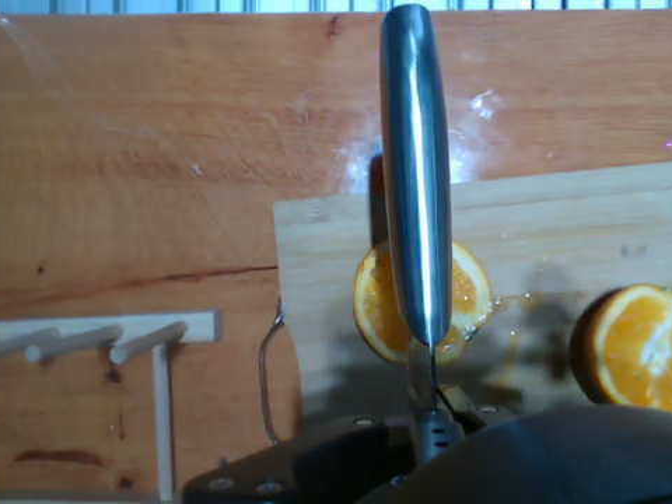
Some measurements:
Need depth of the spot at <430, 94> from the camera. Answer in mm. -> About 203 mm from the camera.
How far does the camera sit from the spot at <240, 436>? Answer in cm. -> Maybe 42.1 cm.
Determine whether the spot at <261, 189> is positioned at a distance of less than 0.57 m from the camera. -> yes
